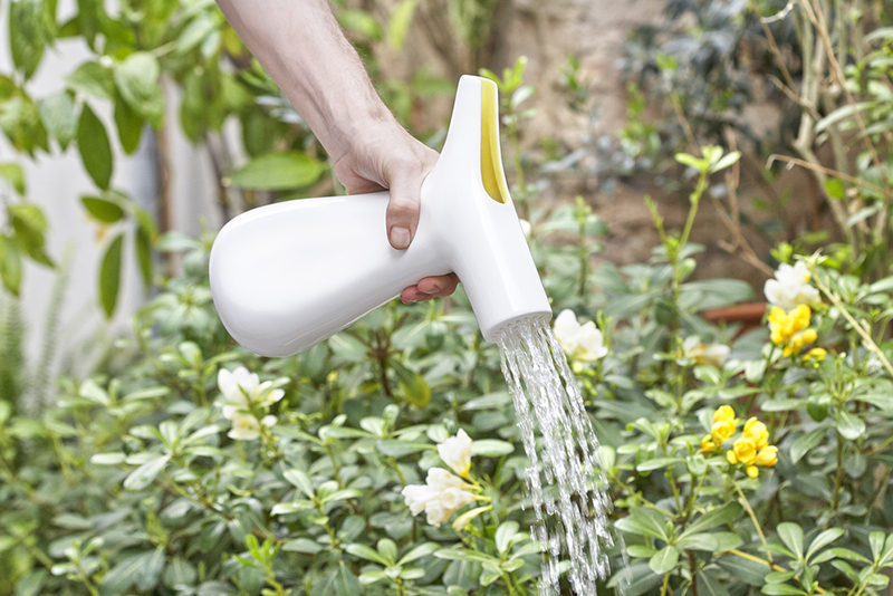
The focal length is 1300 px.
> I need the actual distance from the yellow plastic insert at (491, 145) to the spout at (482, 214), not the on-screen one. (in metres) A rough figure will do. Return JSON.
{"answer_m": 0.07}
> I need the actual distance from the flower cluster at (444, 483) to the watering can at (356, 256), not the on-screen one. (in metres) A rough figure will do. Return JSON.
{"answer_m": 0.26}
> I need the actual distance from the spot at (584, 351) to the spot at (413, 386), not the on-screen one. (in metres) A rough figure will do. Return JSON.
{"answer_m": 0.24}
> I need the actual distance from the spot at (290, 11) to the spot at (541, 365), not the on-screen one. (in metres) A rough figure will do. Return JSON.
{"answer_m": 0.38}
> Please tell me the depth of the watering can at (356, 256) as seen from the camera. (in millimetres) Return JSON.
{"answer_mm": 1116}
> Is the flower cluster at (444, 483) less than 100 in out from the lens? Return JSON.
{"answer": true}
